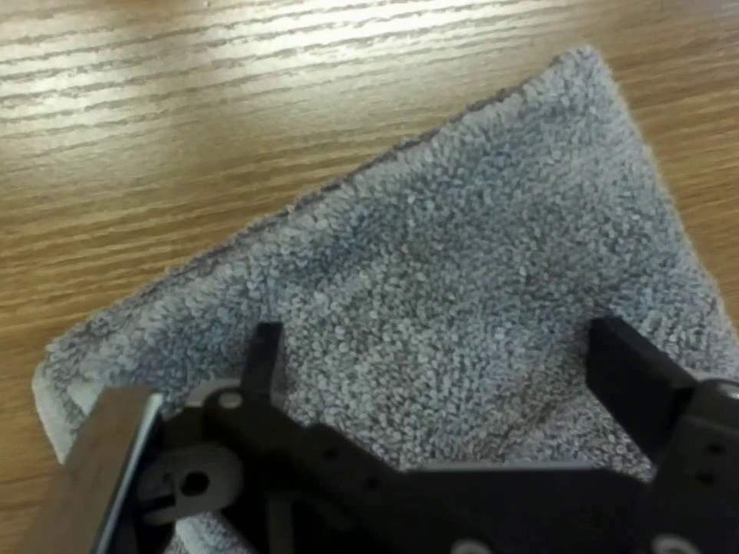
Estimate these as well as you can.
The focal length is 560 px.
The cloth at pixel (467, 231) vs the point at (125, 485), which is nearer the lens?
The point at (125, 485).
